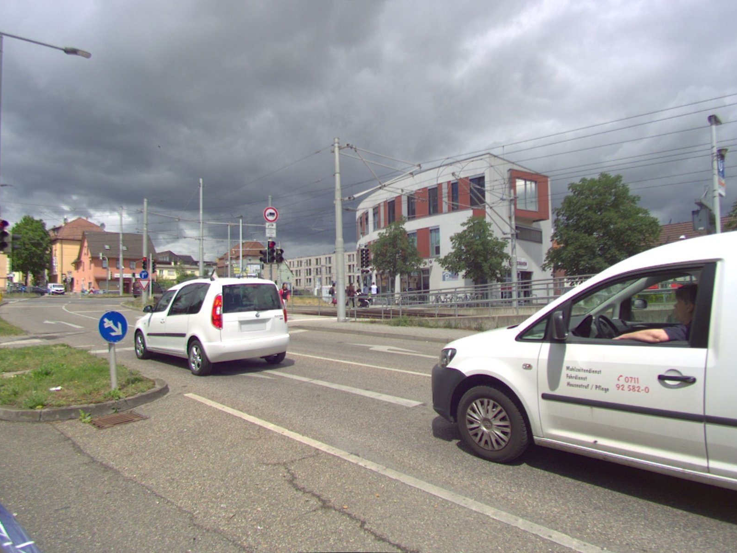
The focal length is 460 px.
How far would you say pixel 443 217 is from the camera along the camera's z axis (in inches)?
1735

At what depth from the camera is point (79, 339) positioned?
48.4ft

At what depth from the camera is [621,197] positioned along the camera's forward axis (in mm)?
29888

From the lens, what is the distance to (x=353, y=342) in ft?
40.9

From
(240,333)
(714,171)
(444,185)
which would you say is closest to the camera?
(240,333)

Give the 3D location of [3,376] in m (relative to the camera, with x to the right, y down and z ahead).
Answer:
(-5.98, 1.60, 7.32)

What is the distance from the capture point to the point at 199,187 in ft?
132

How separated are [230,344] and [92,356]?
16.7 feet

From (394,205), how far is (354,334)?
3787 cm

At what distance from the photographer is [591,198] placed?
30.2 meters

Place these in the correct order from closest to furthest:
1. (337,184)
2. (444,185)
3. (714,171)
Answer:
1. (714,171)
2. (337,184)
3. (444,185)

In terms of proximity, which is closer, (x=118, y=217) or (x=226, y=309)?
(x=226, y=309)

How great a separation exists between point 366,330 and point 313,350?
4.30 meters

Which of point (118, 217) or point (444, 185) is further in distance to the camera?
point (118, 217)

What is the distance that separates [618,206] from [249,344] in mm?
29502

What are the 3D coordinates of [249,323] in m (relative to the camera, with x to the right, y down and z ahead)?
(-1.97, 0.76, 7.57)

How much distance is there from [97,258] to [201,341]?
78755 mm

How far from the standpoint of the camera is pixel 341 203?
1747 cm

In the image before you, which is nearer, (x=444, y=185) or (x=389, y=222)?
(x=444, y=185)

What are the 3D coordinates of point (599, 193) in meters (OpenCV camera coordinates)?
(14.77, -5.20, 30.07)

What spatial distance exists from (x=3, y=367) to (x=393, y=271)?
38.5 metres

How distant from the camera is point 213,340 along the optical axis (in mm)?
7216

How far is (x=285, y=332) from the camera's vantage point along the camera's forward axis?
322 inches
